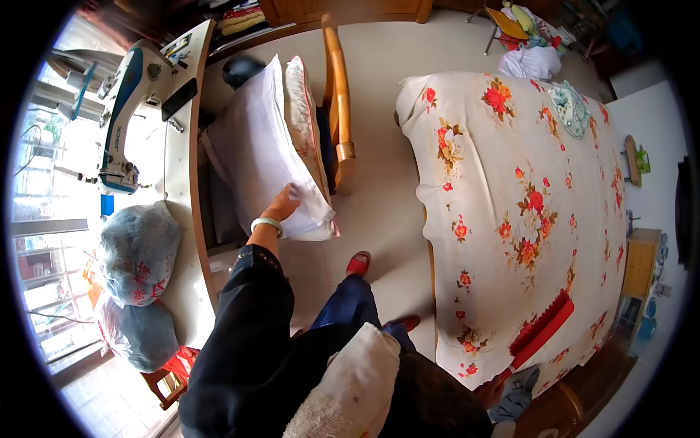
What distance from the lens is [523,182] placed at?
0.706m

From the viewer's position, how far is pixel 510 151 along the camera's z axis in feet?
2.285

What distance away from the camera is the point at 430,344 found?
1141mm

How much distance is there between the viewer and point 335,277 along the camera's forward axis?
4.004 feet

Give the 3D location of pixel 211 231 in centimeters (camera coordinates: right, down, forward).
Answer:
(-77.6, 10.5, 105.4)

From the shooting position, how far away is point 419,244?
122.1cm

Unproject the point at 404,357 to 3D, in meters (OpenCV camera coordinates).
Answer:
(0.071, 0.197, 0.253)

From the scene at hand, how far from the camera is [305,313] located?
46.73 inches

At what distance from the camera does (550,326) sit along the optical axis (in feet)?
1.229

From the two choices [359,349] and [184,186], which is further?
[184,186]

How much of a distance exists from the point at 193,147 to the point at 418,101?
0.829 metres

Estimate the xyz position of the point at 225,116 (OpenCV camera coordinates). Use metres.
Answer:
(-0.483, -0.366, 0.691)

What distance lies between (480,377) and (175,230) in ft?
4.425

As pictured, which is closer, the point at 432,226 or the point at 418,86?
the point at 418,86

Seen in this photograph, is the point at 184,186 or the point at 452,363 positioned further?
the point at 452,363

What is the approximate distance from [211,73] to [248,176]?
1.137 m

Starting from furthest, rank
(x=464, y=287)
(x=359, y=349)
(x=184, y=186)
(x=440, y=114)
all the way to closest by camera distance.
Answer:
(x=464, y=287), (x=440, y=114), (x=184, y=186), (x=359, y=349)

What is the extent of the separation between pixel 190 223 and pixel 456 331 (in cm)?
106.9

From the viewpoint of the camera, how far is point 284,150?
0.627 meters

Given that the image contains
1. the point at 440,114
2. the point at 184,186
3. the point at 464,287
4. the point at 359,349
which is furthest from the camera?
the point at 464,287

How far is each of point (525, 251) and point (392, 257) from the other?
27.28 inches

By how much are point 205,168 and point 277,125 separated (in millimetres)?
639

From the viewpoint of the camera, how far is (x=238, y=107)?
0.660 metres
